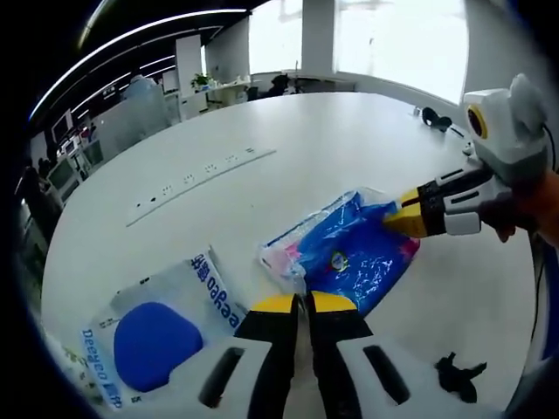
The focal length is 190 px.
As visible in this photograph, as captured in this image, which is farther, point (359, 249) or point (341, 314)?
point (359, 249)

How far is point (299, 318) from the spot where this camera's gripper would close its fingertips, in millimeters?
31

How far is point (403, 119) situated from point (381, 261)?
0.75 m

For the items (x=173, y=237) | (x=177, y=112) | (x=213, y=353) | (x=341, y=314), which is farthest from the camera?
(x=177, y=112)

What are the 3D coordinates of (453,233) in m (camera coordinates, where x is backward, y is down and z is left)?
(-0.109, 0.015, -0.127)

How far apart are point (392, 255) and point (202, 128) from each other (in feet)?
1.93

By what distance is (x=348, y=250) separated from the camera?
0.16 metres

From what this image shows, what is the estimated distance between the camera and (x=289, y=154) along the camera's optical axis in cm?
31.7

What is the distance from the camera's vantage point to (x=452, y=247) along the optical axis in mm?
169

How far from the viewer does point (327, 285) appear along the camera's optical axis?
135 mm

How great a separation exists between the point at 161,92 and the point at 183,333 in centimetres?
112.9

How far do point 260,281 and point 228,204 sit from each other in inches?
4.50

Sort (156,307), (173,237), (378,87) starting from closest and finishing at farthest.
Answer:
(156,307) < (173,237) < (378,87)

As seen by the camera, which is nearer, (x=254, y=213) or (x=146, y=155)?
(x=254, y=213)

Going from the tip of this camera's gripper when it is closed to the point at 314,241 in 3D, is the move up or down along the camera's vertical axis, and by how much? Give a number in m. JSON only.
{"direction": "up", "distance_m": 0.029}

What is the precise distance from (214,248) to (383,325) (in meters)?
0.17

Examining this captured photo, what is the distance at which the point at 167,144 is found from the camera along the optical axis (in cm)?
41.7

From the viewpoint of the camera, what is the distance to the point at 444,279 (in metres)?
0.14

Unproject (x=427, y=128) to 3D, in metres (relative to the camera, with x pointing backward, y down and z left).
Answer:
(-0.573, -0.364, -0.550)

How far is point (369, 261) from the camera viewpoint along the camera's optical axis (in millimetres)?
152

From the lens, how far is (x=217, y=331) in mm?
109

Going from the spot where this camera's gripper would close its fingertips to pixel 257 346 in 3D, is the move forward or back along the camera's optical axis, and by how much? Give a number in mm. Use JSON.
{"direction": "back", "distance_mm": 68}

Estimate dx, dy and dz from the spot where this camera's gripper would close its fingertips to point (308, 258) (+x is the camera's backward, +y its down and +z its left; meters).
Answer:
(-0.011, -0.018, -0.011)

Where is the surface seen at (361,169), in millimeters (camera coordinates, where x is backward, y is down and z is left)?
(-284, -74, -105)

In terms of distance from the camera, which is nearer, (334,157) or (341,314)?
(341,314)

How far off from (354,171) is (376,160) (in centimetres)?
7.5

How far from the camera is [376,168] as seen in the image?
0.29m
